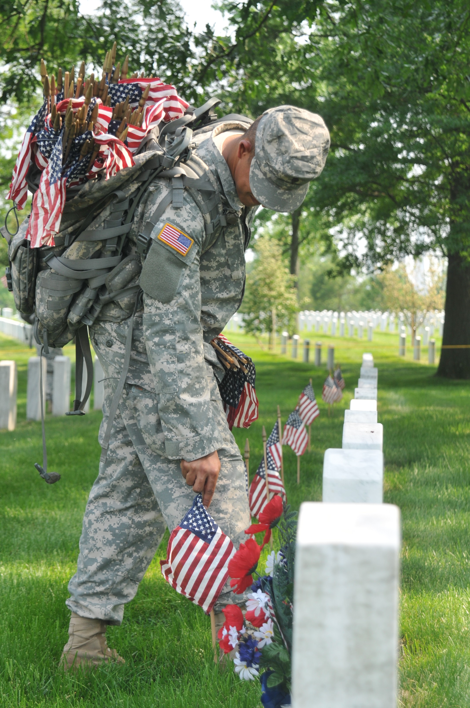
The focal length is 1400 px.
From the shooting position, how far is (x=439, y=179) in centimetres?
3194

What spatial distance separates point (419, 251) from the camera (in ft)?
100

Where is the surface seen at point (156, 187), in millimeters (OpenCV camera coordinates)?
(-303, -642, 5418)

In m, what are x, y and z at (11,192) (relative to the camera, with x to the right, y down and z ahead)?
(-0.90, -0.65, 5.67)

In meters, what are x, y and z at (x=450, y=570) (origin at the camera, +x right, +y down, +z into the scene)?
(1.17, 1.18, 7.65)

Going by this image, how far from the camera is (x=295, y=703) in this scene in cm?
203

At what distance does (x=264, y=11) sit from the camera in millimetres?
20859

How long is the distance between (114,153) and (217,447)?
118cm

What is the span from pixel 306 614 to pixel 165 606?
561cm

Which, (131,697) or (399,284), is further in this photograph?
(399,284)

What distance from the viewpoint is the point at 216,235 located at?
18.5 feet

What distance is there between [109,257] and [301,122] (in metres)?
1.01

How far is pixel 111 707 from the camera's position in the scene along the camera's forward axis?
5.10 m

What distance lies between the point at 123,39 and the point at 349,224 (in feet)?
104

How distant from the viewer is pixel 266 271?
52469mm

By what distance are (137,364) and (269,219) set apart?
51.8 meters

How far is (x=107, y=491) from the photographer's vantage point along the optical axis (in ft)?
19.5

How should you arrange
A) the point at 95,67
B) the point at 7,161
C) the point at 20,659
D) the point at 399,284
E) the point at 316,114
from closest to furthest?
1. the point at 316,114
2. the point at 20,659
3. the point at 95,67
4. the point at 7,161
5. the point at 399,284

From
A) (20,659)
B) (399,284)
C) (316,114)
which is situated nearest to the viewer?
(316,114)

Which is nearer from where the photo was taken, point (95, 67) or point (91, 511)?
point (91, 511)

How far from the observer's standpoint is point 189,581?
5.27 meters

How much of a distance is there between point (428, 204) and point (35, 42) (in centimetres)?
1104

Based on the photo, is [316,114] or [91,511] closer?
[316,114]
